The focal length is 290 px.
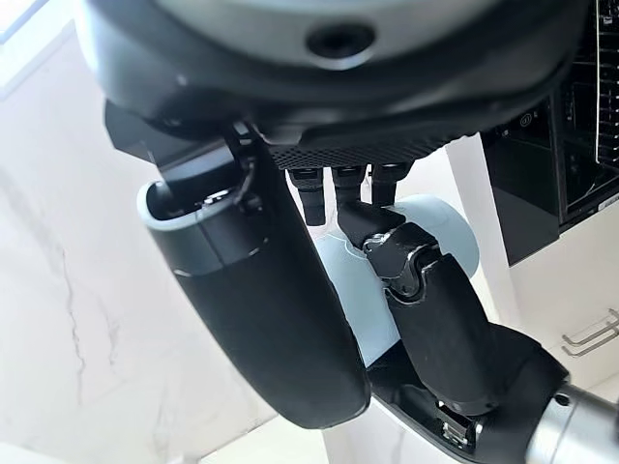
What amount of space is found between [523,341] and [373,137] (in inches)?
6.07

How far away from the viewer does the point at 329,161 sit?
94mm

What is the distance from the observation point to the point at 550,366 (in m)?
0.141

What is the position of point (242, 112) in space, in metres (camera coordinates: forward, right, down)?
(0.053, -0.012, -0.023)

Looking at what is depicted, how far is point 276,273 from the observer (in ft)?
0.227

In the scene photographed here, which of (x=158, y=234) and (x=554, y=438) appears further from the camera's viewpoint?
(x=554, y=438)

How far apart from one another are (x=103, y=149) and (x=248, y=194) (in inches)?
28.15

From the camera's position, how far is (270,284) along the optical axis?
0.070 m

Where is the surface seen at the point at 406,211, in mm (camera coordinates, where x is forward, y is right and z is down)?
(191, 65, -20)

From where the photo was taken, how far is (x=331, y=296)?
0.272ft

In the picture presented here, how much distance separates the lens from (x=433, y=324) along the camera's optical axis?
0.451 feet

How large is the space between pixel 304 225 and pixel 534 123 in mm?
417

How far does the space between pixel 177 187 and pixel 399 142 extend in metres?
0.053

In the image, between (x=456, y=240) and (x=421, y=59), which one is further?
(x=456, y=240)

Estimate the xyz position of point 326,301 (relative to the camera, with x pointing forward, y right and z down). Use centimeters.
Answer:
(8.0, 0.5, 1.6)

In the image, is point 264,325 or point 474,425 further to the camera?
point 474,425

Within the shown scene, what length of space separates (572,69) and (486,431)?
1.393 ft

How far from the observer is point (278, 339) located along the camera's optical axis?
7.5 cm

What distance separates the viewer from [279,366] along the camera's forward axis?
0.079m

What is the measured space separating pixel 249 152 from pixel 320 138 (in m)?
0.015

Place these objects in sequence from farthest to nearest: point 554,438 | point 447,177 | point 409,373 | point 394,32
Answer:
point 447,177 → point 409,373 → point 554,438 → point 394,32

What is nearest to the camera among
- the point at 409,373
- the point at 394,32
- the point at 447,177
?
the point at 394,32

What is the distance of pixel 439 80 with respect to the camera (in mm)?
48
